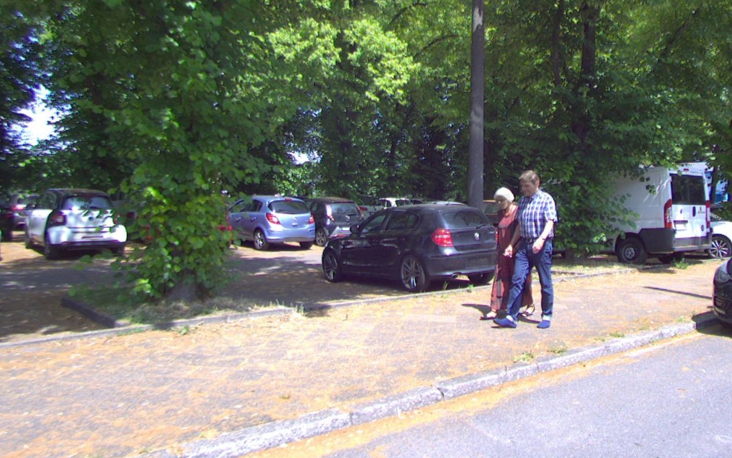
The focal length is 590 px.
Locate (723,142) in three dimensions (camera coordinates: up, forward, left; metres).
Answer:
(2.54, 17.31, -10.93)

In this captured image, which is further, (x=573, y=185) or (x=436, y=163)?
(x=436, y=163)

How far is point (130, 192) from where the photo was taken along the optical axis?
7.03 meters

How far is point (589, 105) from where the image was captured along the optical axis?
1181 centimetres

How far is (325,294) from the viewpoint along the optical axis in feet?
31.3

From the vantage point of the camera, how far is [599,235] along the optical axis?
11699 mm

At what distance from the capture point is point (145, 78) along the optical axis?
7.22 meters

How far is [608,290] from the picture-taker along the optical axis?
9192 mm

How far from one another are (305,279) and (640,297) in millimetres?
6216

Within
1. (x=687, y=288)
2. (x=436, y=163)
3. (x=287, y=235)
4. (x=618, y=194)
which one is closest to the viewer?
(x=687, y=288)

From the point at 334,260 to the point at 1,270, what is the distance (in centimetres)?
647

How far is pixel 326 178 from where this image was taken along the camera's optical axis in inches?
933

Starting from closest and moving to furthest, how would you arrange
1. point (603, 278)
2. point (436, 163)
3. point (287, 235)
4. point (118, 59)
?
1. point (118, 59)
2. point (603, 278)
3. point (287, 235)
4. point (436, 163)

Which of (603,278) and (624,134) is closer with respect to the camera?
(603,278)

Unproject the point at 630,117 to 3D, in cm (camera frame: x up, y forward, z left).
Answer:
(225, 1203, -556)

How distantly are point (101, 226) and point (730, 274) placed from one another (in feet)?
24.2

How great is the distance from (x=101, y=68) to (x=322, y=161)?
54.7ft

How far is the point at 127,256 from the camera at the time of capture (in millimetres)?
7602

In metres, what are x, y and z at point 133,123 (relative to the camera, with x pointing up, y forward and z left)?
(1.14, 6.80, 2.58)

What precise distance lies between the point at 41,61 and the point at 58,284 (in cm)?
995

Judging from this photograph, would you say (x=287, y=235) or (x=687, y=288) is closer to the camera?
(x=687, y=288)

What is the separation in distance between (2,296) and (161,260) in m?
3.90

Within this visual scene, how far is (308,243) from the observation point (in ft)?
57.8
